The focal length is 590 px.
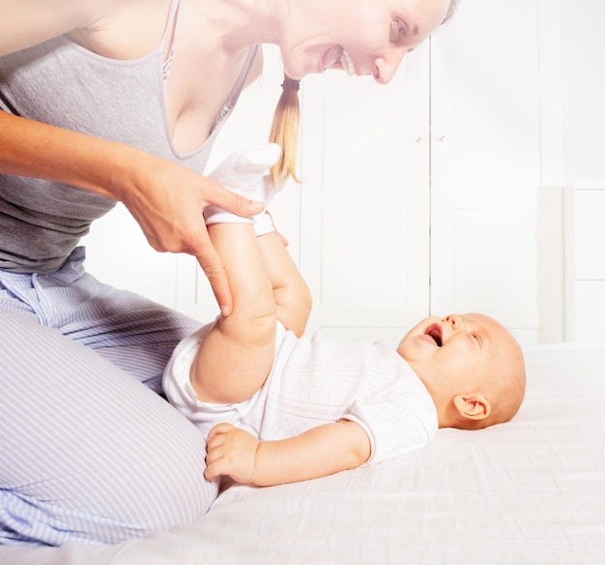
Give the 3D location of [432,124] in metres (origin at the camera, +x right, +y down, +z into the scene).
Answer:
(0.76, -0.93, 3.44)

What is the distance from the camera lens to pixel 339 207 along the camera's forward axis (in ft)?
11.4

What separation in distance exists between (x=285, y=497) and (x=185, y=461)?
14 cm

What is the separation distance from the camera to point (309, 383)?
0.92 meters

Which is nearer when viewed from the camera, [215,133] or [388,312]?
[215,133]

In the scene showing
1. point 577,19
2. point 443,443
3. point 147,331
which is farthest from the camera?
point 577,19

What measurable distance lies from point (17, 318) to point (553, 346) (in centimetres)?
137

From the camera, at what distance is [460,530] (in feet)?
1.97

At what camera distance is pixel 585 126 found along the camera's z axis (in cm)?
341

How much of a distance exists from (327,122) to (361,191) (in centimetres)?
46

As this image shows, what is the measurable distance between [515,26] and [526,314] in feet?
5.50

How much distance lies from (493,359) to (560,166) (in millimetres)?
2725

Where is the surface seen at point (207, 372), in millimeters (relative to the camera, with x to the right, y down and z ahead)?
(-137, 130, 847)

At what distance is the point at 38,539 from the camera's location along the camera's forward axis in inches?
26.5

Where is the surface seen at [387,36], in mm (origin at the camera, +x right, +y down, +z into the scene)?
(157, -455, 1086)

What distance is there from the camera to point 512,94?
3.42m

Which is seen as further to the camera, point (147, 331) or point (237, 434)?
point (147, 331)

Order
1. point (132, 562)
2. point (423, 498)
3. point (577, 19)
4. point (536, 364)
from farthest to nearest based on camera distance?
point (577, 19) → point (536, 364) → point (423, 498) → point (132, 562)

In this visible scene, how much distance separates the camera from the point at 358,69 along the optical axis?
1184 millimetres

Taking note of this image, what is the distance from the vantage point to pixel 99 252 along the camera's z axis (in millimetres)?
3539

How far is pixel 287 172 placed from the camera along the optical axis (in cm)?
110

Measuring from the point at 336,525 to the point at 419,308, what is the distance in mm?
2876

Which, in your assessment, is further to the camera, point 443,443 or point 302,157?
point 302,157
